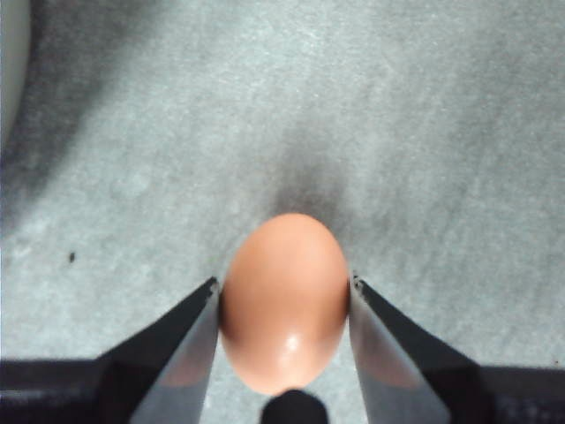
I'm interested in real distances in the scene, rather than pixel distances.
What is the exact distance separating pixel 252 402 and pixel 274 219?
0.244 feet

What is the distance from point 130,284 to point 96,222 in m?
0.029

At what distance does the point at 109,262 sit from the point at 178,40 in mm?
94

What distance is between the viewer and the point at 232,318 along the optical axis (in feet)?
0.381

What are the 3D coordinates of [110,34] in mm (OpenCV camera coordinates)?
(-73, -73, 164)

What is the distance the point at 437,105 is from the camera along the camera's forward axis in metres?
0.153

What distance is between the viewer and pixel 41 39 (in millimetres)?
167

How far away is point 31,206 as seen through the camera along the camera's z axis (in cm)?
16.3

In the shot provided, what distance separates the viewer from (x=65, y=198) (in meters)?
0.162

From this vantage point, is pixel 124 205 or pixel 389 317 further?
pixel 124 205

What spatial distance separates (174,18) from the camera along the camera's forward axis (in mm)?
163

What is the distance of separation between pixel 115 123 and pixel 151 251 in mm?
54

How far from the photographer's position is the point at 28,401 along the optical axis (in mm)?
53

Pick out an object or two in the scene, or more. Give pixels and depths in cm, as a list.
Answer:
- smooth brown-orange egg [285, 301]: 11.1 cm

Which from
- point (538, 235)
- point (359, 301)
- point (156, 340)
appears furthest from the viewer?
point (538, 235)

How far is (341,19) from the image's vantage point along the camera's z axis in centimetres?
15.8

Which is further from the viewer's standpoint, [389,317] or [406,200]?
[406,200]

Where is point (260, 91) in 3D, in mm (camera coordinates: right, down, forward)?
(-11, -48, 159)
